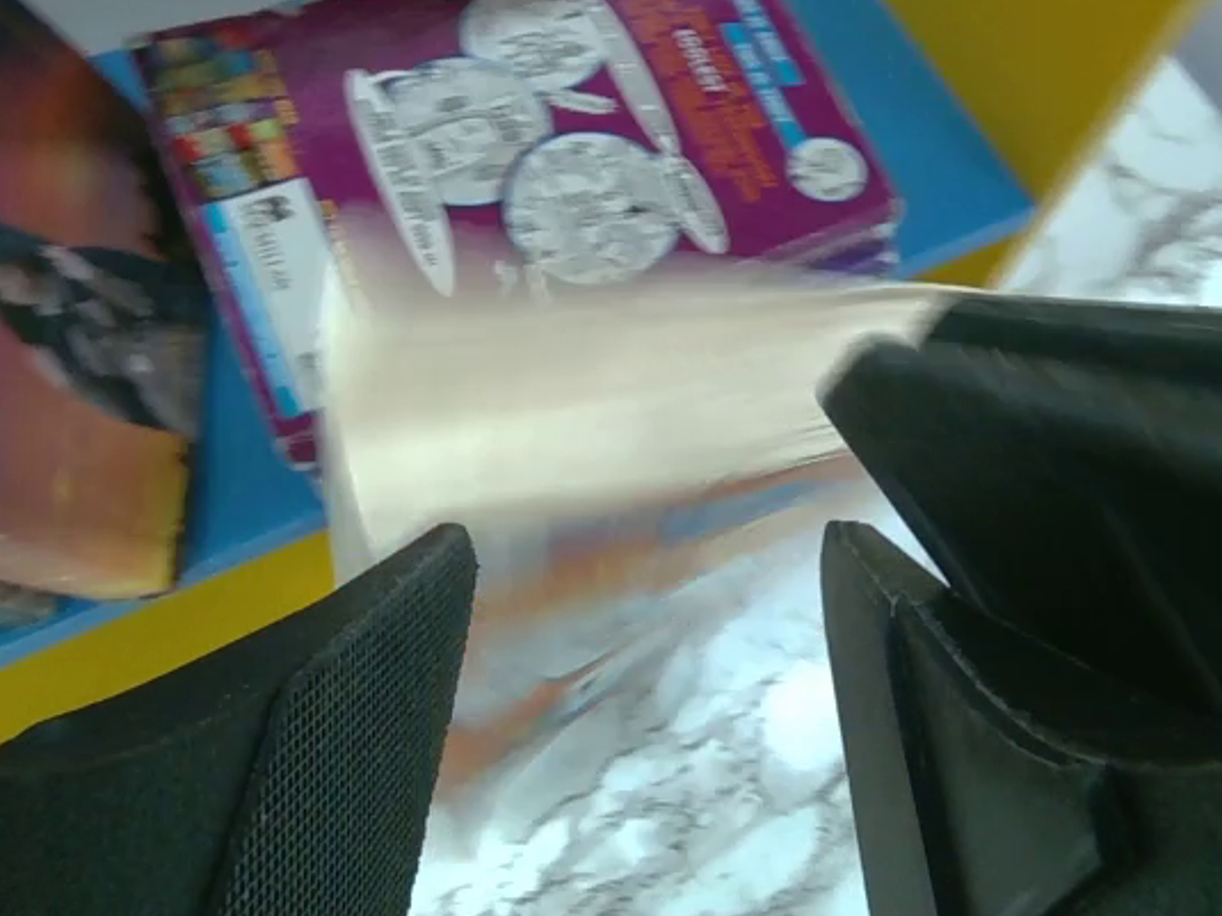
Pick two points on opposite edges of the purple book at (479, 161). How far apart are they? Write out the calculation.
Physical span ≈ 19.2 cm
Edge pixels: (216, 256), (808, 44)
Span in the image = sqrt((808 - 216)^2 + (256 - 44)^2) = 629 px
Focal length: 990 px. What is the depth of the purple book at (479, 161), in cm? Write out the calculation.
Depth = focal length * physical span / span in the image = 990 * 19.2 / 629 = 30.2 cm
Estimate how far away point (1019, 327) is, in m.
0.114
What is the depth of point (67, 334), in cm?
25.6
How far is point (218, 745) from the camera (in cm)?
7.1
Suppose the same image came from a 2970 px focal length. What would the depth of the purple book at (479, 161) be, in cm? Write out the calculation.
Depth = focal length * physical span / span in the image = 2970 * 19.2 / 629 = 90.7 cm
